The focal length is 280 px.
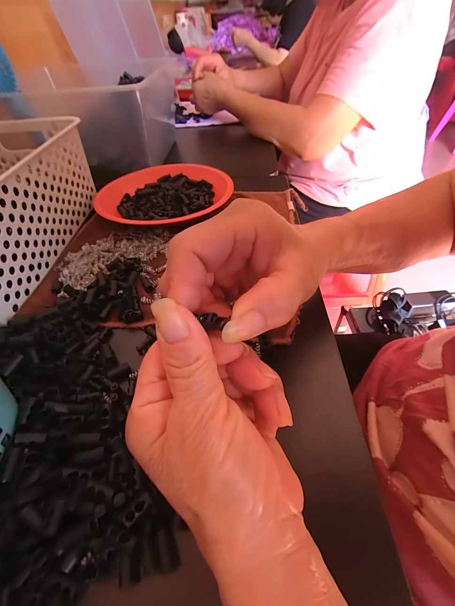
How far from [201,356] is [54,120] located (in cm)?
46.8

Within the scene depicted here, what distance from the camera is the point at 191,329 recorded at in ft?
0.414

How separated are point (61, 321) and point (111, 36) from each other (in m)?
0.648

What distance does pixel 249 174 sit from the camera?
0.665 metres

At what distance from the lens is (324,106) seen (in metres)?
0.543

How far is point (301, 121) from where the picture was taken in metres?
0.539

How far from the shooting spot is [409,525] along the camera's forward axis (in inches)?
9.51

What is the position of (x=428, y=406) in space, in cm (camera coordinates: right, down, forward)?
(19.4, 10.0, 26.6)

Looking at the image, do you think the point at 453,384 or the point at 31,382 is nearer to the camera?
the point at 31,382

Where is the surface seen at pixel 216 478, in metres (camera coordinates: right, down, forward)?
(-0.004, 0.068, 0.107)

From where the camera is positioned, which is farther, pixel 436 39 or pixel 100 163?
pixel 436 39

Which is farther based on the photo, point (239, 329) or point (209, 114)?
point (209, 114)

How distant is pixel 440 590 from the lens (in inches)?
8.76

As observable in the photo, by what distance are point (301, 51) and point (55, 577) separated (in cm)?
125.2

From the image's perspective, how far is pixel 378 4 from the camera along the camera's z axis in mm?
510

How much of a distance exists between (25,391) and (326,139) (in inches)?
25.58

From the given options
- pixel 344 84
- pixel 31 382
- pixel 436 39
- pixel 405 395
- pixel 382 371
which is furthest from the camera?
pixel 436 39

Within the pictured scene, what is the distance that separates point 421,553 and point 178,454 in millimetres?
267

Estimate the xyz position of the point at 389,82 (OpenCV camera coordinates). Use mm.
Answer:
(355, -485, 606)

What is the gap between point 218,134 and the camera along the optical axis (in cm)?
75.2

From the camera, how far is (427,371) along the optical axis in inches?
11.70

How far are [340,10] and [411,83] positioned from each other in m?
0.240

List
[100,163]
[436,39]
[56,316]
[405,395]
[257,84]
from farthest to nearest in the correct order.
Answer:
[257,84], [436,39], [100,163], [405,395], [56,316]
